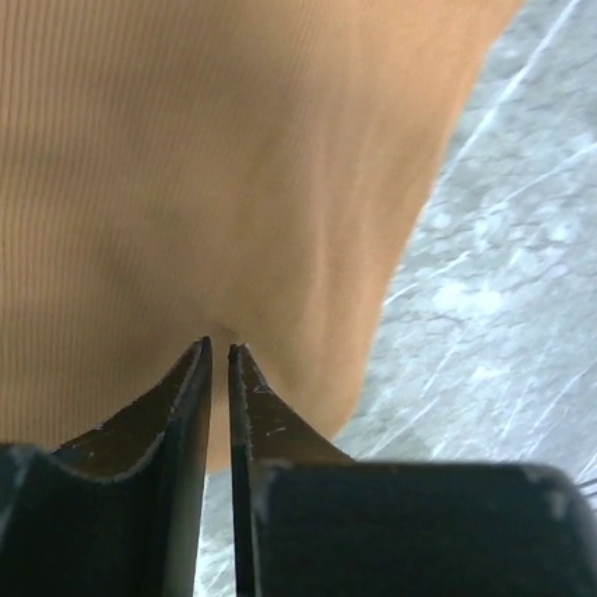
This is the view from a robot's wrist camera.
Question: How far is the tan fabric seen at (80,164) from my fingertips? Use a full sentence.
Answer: The gap from the gripper tips to the tan fabric seen at (80,164) is around 62 mm.

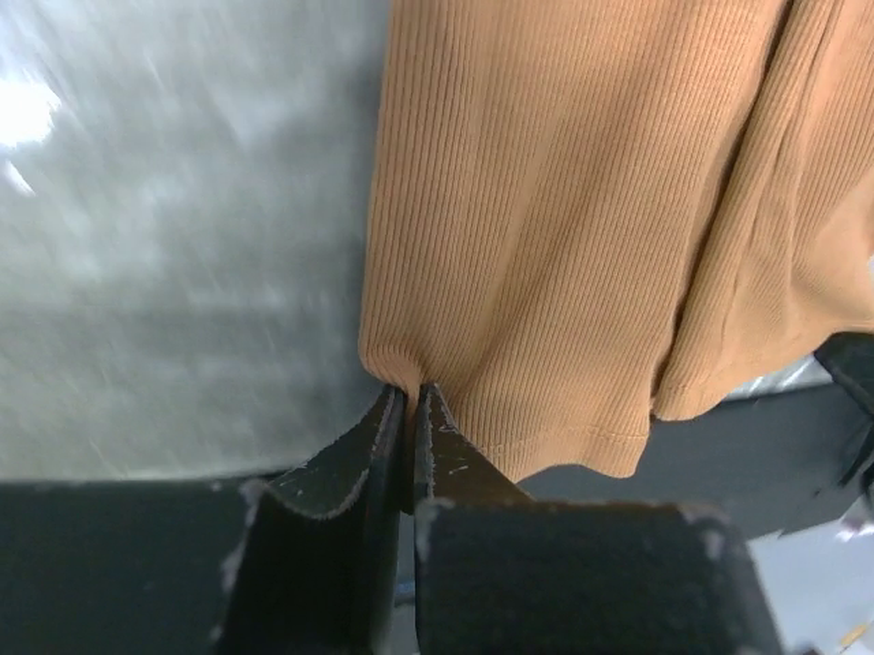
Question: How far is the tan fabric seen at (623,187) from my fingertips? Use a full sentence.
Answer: The gap from the gripper tips to the tan fabric seen at (623,187) is around 80 mm.

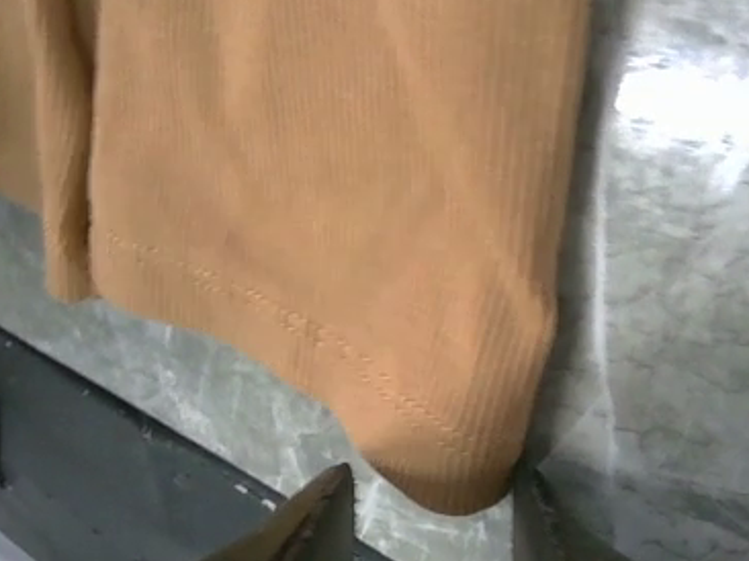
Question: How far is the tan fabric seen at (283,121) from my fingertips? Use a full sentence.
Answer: The gap from the gripper tips to the tan fabric seen at (283,121) is around 69 mm.

